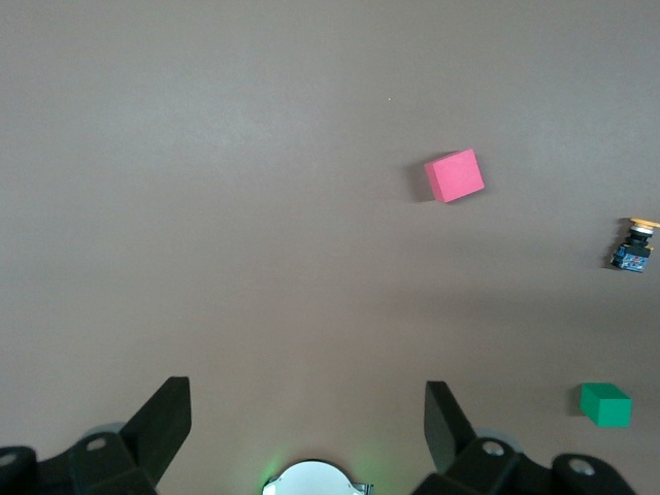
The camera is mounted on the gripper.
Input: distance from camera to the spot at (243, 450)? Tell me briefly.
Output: 728 mm or so.
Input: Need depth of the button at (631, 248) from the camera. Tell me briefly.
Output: It's roughly 606 mm from the lens.
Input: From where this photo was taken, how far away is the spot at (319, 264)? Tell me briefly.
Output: About 656 mm from the camera.
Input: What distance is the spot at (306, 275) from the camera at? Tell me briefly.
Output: About 660 mm.
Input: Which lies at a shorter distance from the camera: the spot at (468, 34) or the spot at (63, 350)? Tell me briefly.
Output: Closer: the spot at (468, 34)
